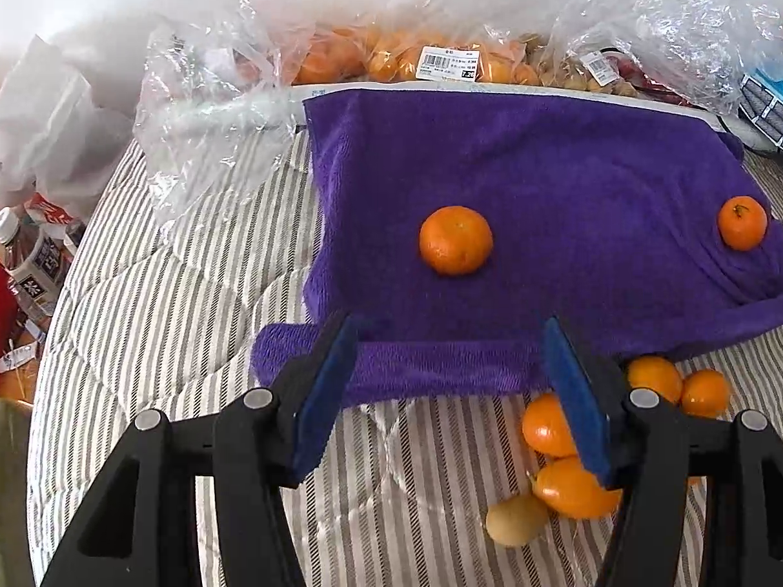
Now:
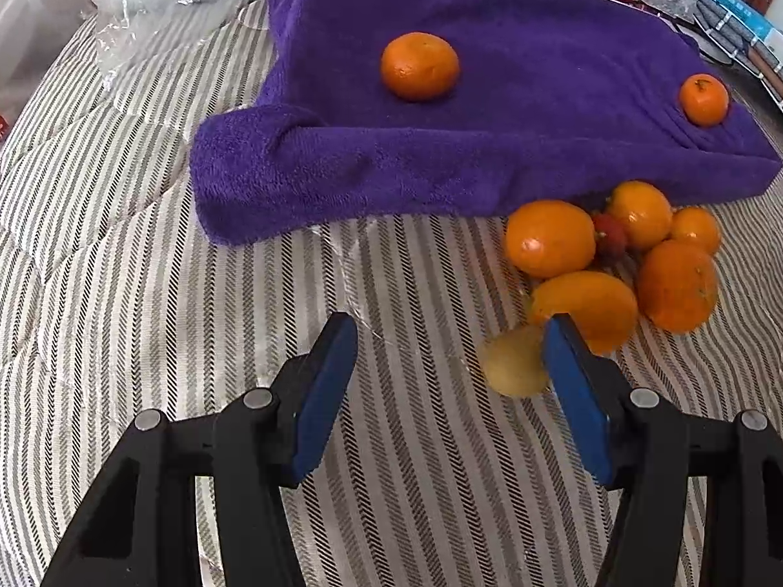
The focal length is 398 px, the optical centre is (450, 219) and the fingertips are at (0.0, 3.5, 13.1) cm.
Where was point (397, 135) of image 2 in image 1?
[432, 347]
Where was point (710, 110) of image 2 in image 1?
[747, 237]
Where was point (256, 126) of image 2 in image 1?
[306, 344]
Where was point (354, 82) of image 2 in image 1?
[395, 259]
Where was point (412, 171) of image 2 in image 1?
[442, 373]
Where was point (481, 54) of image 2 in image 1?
[519, 204]
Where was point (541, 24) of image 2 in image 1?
[581, 152]
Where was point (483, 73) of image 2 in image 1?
[520, 230]
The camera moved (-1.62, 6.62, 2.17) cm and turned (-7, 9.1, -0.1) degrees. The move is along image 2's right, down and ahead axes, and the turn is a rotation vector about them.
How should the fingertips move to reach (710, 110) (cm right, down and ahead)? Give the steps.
Same point in image 1: (747, 237)
Lens distortion: too large to triangulate
Depth ≈ 24.9 cm
Right of the camera ≈ 19.9 cm
Down from the camera ≈ -8.3 cm
From the fingertips = (right, down, depth) − fingertips = (19.9, -8.3, 24.9) − (0.0, 3.5, 13.1) = (19.9, -11.8, 11.8) cm
Between the fingers? no
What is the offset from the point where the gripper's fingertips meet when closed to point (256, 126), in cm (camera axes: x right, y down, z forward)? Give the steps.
Same point in image 1: (306, 344)
Lens distortion: too large to triangulate
Depth ≈ 12.3 cm
Right of the camera ≈ -6.7 cm
Down from the camera ≈ -3.2 cm
From the fingertips = (right, down, depth) − fingertips = (-6.7, -3.2, 12.3) − (0.0, 3.5, 13.1) = (-6.7, -6.7, -0.8) cm
Between the fingers? no
